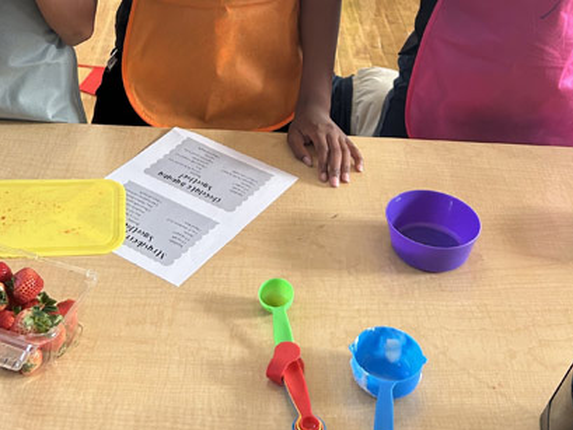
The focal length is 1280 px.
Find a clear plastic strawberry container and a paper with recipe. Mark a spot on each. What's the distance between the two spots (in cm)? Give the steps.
Clear plastic strawberry container: pixel (31, 322), depth ≈ 123.8 cm
Paper with recipe: pixel (191, 202), depth ≈ 148.8 cm
Offset across the image ≈ 19.3 cm
Depth offset = 148.8 − 123.8 = 25.0 cm
Total distance = √(offset across the image² + depth offset²) = √(19.3² + 25.0²) = 31.6 cm
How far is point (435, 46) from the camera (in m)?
1.784
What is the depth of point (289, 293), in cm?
132.9
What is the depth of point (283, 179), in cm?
154.4
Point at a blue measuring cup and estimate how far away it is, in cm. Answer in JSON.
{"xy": [385, 369], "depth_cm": 125.8}
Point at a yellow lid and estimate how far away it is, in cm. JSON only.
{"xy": [48, 215], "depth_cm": 144.5}
